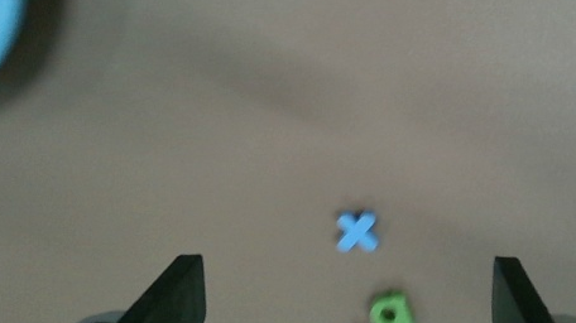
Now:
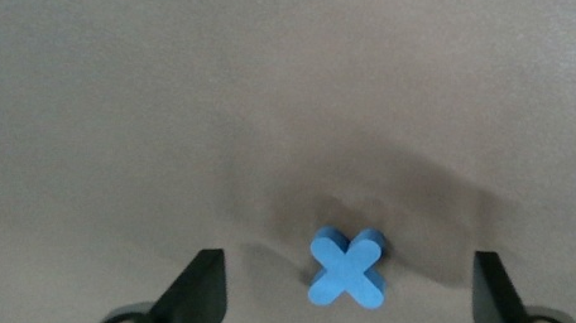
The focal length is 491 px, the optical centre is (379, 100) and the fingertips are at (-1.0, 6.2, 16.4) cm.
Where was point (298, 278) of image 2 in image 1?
[328, 240]
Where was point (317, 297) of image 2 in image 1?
[341, 248]
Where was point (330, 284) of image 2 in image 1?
[346, 240]
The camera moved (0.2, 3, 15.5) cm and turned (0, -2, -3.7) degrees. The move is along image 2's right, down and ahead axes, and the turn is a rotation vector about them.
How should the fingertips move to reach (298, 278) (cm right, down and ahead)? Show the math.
Same point in image 1: (328, 240)
Lens distortion: small
Corrected for the turn = (328, 240) rotated by (0, 2, 3.7) degrees = (336, 237)
Parallax in y = 237 - 278 = -41 px
Pixels from centre = 237 - 100 = 137 px
Depth = (focal length * move down - pixels from centre * move ahead) / parallax = (491 * 3 - 137 * 15.5) / (-41) = (1473 - 2123.5) / (-41) = -650.5 / (-41) = 15.9 cm
Right of the camera = (x - centre x) * depth / focal length = (298 - 379) * 15.9 / 491 = -2.6 cm
Down from the camera = (y - centre y) * depth / focal length = (278 - 100) * 15.9 / 491 = 5.8 cm
Offset = (right, down, depth) - fingertips = (-2.6, 5.8, 15.9) - (-1.0, 6.2, 16.4) = (-1.6, -0.4, -0.5) cm
Would closing now pinch that exact spot? yes
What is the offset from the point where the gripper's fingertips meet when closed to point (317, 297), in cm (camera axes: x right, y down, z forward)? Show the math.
Same point in image 1: (341, 248)
Lens distortion: small
Corrected for the turn = (341, 248) rotated by (0, 2, 3.7) degrees = (349, 245)
Parallax in y = 245 - 297 = -52 px
Pixels from centre = 245 - 100 = 145 px
Depth = (focal length * move down - pixels from centre * move ahead) / parallax = (491 * 3 - 145 * 15.5) / (-52) = (1473 - 2247.5) / (-52) = -774.5 / (-52) = 14.9 cm
Right of the camera = (x - centre x) * depth / focal length = (317 - 379) * 14.9 / 491 = -1.9 cm
Down from the camera = (y - centre y) * depth / focal length = (297 - 100) * 14.9 / 491 = 6.0 cm
Offset = (right, down, depth) - fingertips = (-1.9, 6.0, 14.9) - (-1.0, 6.2, 16.4) = (-0.9, -0.2, -1.5) cm
Would closing now pinch that exact spot? yes
